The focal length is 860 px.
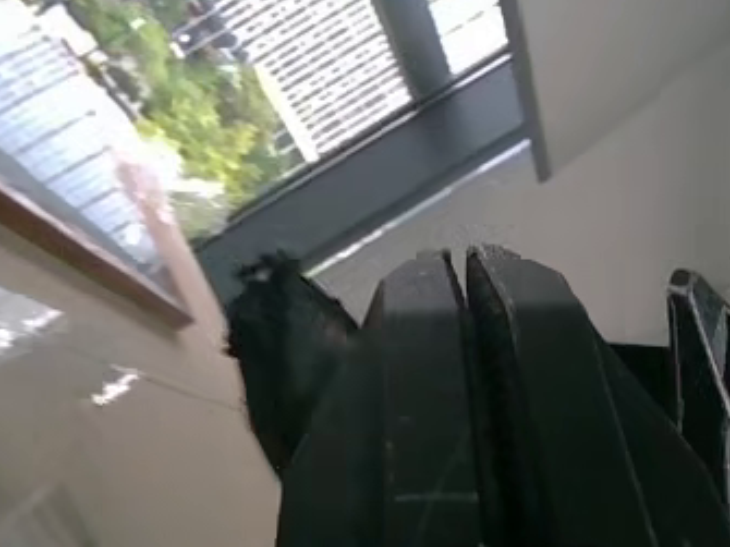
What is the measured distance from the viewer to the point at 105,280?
1.583ft

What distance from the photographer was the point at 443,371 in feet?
0.23

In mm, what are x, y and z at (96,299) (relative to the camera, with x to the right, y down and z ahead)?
(-142, 13, 460)

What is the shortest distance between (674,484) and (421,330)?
0.078 ft

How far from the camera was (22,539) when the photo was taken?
0.907 ft

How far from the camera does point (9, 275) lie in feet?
1.25

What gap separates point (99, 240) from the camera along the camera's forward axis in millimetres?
509

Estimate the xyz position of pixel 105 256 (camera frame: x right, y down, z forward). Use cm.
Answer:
(-14.4, -1.0, 48.0)

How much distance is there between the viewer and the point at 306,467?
66 mm

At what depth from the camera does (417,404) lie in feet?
0.22

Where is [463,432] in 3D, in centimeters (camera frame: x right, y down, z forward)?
(0.7, 1.2, 6.5)

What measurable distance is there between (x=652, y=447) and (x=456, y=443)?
0.01 metres

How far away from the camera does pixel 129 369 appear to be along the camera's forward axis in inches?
17.77

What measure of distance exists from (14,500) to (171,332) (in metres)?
0.27

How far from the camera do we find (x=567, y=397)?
67 mm

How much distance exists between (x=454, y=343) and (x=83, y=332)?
375 millimetres
